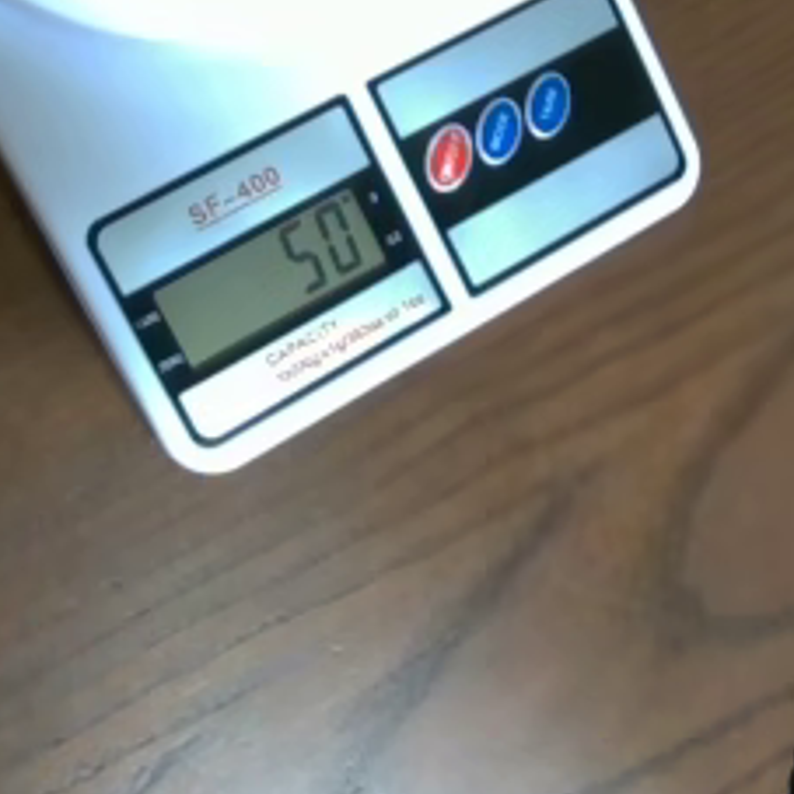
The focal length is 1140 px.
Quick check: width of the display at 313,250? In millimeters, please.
19
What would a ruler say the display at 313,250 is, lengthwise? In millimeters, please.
51
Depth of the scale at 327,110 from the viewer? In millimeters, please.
255
